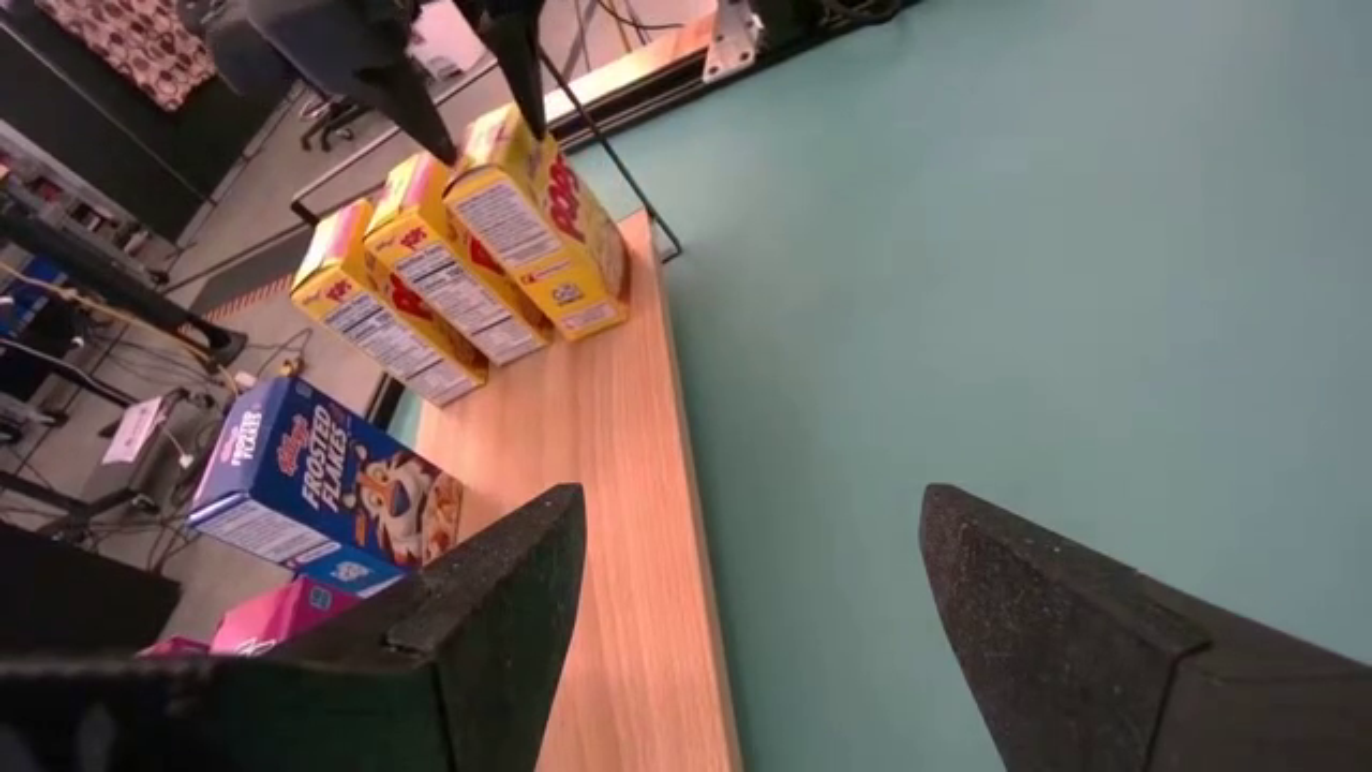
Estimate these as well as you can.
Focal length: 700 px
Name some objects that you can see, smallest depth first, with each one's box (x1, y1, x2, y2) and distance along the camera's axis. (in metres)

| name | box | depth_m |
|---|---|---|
| pink cereal box | [210, 577, 360, 656] | 0.227 |
| black office chair | [178, 0, 371, 152] | 0.308 |
| blue cereal box | [189, 377, 461, 596] | 0.312 |
| yellow cereal box | [444, 105, 628, 339] | 0.358 |
| yellow cereal box | [364, 152, 551, 365] | 0.379 |
| yellow cereal box | [292, 202, 487, 405] | 0.390 |

